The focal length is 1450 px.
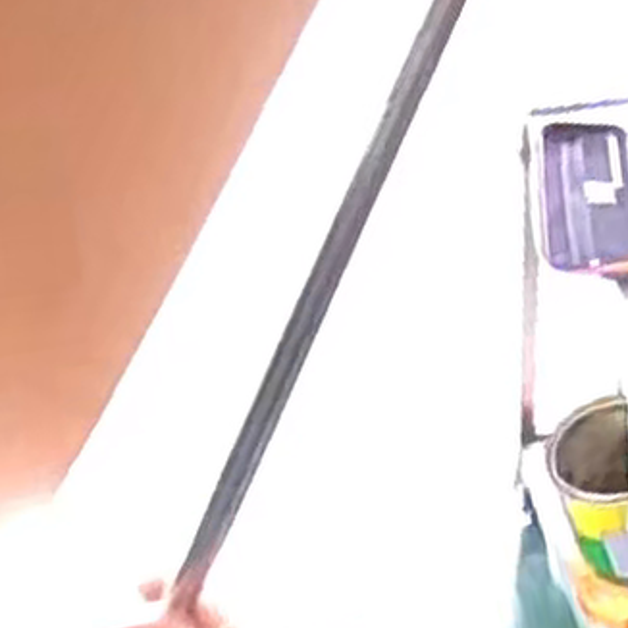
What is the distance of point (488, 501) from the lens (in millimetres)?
2203

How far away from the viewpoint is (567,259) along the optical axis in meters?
1.634

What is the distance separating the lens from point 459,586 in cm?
211.1

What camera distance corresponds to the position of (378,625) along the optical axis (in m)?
1.973

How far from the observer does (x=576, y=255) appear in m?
1.626

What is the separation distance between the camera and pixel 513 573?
2.155m

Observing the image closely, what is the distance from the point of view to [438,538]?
6.969 ft

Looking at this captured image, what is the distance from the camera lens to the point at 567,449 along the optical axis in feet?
5.252

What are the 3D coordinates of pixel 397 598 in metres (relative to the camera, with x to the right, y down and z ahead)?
(0.117, 0.400, 2.015)

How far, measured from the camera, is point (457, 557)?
83.99 inches
